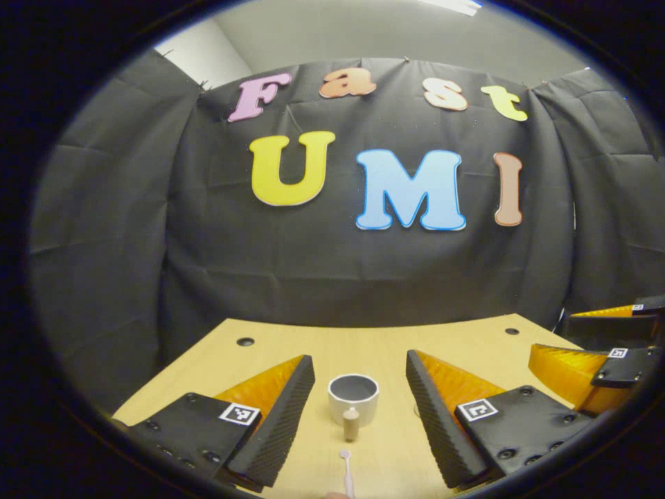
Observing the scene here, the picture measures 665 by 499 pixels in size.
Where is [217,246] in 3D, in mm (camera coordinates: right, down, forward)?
(-502, -17, 871)

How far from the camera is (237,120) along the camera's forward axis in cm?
82.4

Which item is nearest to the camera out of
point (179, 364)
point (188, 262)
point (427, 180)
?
point (179, 364)

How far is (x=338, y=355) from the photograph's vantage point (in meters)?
0.585

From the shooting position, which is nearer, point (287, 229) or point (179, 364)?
point (179, 364)

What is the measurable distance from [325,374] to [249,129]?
1091 mm

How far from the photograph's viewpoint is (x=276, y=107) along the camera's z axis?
79.2 centimetres

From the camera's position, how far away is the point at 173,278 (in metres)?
0.931

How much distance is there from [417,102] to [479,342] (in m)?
1.057

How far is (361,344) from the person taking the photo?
645 mm

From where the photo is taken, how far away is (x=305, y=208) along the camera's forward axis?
79.4cm

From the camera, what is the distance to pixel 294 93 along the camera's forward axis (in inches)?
30.52

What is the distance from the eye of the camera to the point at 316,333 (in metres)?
0.746

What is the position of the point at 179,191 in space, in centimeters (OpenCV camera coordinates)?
(-77.1, -32.8, 88.4)

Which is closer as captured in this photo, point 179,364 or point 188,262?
point 179,364

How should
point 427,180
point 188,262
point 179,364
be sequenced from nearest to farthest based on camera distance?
point 179,364 → point 427,180 → point 188,262

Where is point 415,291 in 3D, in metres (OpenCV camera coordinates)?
(0.300, 0.172, 0.746)

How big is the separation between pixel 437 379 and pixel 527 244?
0.850 metres

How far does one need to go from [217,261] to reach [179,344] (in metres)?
0.702

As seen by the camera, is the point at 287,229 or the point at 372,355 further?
the point at 287,229

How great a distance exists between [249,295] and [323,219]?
46.7 cm

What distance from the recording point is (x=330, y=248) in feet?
2.586

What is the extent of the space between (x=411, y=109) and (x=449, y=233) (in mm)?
590
